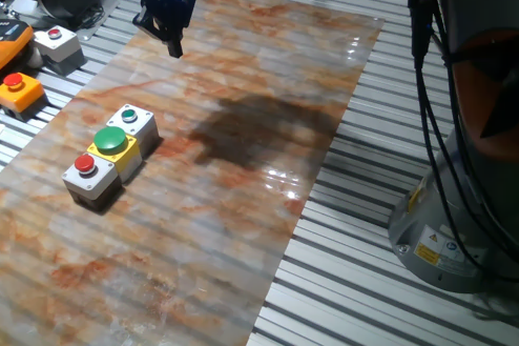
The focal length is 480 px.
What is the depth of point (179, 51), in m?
0.843
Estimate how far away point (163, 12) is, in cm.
77.2
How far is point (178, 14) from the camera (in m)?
0.794
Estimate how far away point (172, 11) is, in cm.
79.1
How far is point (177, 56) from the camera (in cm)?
83.6
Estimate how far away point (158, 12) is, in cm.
76.7
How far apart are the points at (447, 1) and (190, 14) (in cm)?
44.6
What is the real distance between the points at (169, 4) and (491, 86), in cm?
49.4
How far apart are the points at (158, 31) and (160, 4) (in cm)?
4.1
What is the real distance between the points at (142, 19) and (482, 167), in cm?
52.9
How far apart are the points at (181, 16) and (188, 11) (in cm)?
2.3
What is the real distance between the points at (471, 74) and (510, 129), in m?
0.069
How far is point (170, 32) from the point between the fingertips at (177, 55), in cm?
5.5
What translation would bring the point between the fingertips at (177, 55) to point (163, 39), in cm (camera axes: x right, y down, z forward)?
-1.5, -1.4, -5.5
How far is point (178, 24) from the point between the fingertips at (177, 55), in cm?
5.9
